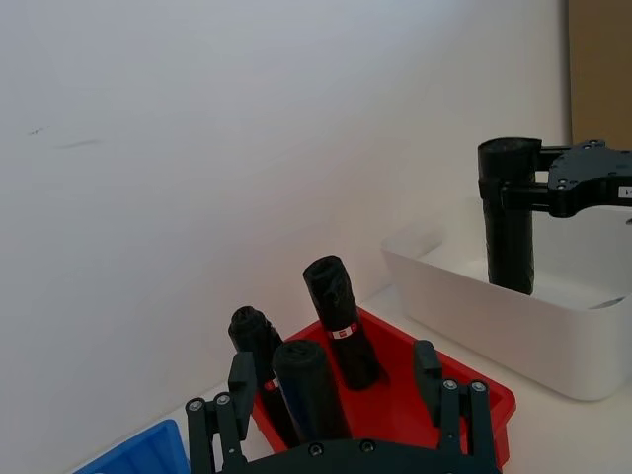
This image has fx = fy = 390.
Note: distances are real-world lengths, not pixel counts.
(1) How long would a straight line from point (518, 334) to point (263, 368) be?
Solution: 24.7 cm
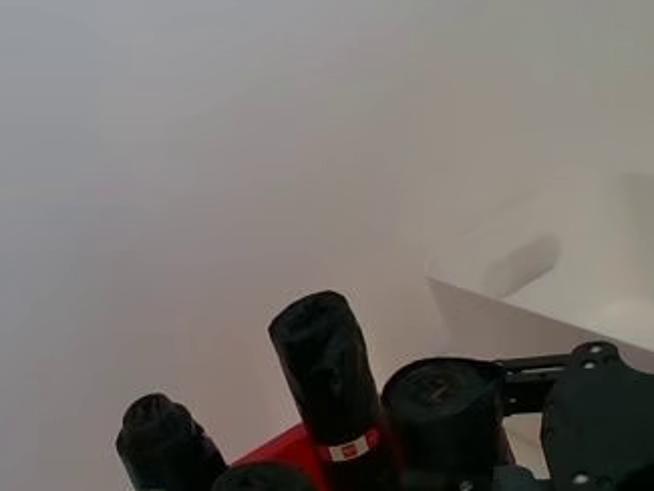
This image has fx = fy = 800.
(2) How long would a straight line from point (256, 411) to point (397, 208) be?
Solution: 18.5 cm
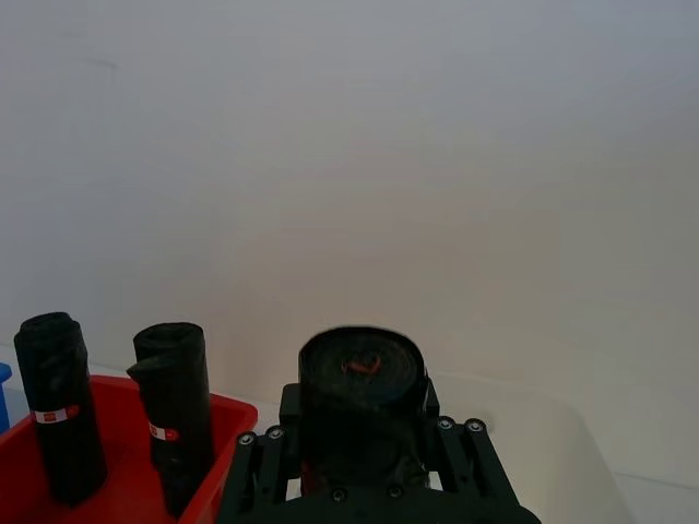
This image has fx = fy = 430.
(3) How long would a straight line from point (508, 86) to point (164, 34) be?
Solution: 29.9 cm
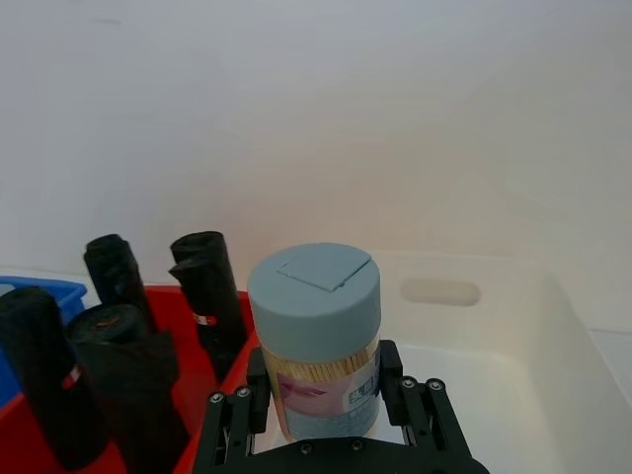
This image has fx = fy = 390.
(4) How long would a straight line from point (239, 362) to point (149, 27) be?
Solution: 35.9 cm
